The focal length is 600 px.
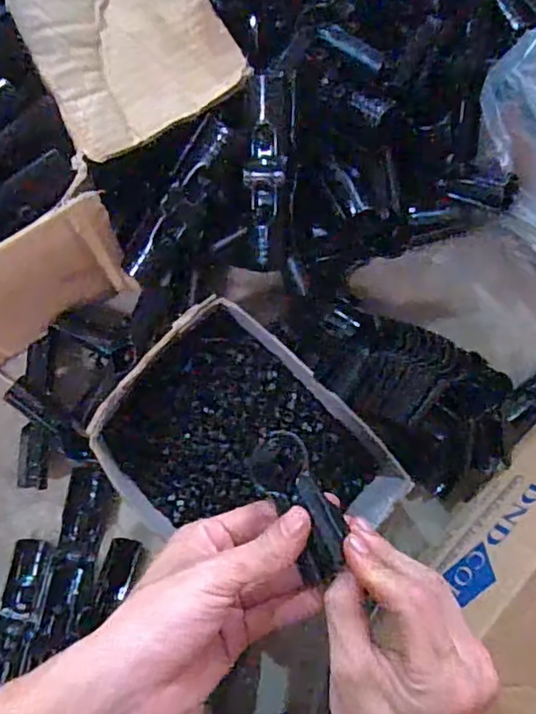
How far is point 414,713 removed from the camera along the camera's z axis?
11.00 inches

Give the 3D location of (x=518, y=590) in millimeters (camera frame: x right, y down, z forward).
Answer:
(171, 159, 404)

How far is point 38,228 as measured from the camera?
1.254 feet

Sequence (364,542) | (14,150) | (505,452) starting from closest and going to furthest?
(364,542)
(14,150)
(505,452)

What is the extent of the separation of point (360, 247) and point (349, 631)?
0.299 m

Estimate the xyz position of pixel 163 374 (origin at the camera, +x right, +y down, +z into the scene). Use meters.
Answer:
(-0.080, 0.014, 0.462)

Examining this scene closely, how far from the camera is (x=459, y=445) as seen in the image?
50.8 cm

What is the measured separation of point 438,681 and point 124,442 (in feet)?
0.905

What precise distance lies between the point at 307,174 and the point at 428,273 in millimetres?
158

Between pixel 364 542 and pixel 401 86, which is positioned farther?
pixel 401 86

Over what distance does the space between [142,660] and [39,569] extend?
0.795ft

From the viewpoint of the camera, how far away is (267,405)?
0.488 metres

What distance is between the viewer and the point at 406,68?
0.459 m

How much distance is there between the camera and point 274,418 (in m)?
0.490

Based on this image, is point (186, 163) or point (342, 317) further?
point (342, 317)

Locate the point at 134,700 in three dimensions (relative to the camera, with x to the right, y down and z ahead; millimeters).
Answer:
(-64, 164, 286)

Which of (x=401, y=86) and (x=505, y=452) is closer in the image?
(x=401, y=86)

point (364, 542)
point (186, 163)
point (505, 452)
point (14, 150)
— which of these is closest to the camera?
point (364, 542)

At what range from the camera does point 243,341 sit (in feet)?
1.560

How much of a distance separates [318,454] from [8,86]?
34.3 cm

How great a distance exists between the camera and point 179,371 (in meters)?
0.467

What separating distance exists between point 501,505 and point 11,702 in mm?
365

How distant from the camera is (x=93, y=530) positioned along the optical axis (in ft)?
1.654
